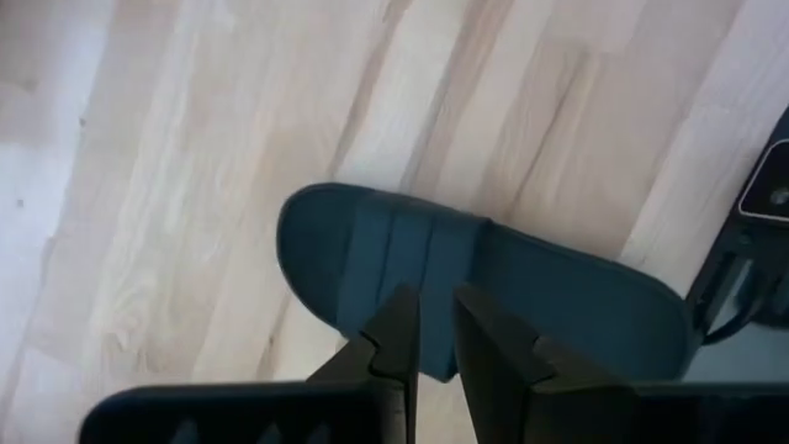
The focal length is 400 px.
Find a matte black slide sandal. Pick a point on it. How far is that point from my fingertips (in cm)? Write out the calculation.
Where the fingertips would meet: at (434, 296), depth ≈ 11.0 cm
Matte black slide sandal: at (367, 239), depth ≈ 21.3 cm
Ahead = object depth - fingertip depth = 21.3 - 11.0 = 10.3 cm
Right of the fingertips ≈ -2.6 cm
Down from the fingertips ≈ -1.2 cm
Straight-line distance = sqrt(ahead^2 + right^2 + down^2) = sqrt(10.3^2 + (-2.6)^2 + (-1.2)^2) = 10.7 cm
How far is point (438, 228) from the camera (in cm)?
20.1
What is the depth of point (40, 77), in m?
0.295
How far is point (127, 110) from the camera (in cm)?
28.6
